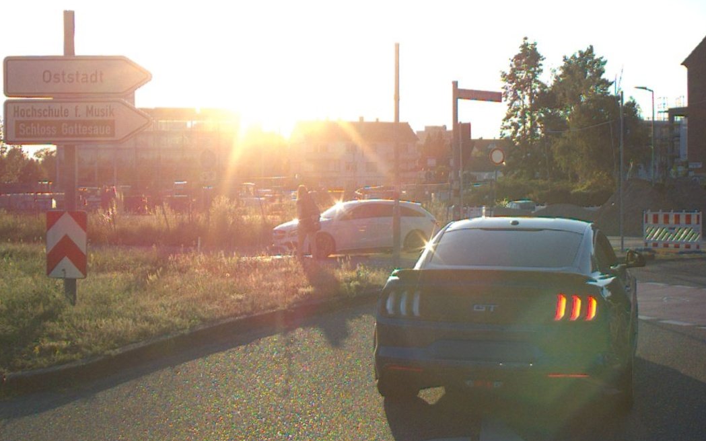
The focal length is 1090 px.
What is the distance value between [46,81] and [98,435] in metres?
6.38

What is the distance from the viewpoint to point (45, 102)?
12963mm

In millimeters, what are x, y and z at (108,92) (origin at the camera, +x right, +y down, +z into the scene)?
(-2857, -1433, 12867)

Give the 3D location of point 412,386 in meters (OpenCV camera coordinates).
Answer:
(0.40, 1.05, 7.25)

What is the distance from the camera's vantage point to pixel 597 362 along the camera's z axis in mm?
6964

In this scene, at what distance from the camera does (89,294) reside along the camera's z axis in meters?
15.1

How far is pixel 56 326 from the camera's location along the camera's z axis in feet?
38.7

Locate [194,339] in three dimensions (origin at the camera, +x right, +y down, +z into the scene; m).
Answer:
(-1.63, 1.17, 11.38)

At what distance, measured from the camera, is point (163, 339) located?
441 inches

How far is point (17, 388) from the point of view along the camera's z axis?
343 inches

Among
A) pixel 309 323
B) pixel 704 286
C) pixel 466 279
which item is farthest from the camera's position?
pixel 704 286

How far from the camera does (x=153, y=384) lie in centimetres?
951

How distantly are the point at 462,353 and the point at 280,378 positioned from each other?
10.4 feet

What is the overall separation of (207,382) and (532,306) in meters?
3.73

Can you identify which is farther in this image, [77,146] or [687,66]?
[687,66]

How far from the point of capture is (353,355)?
446 inches

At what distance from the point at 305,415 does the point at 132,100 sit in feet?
19.3

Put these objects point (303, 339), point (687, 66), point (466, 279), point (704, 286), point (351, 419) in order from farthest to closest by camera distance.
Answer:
point (687, 66), point (704, 286), point (303, 339), point (351, 419), point (466, 279)

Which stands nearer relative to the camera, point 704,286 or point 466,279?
point 466,279

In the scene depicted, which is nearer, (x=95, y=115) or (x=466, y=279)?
(x=466, y=279)

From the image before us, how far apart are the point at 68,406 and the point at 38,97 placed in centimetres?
526

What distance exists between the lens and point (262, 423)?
26.2ft

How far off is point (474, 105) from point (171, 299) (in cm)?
888
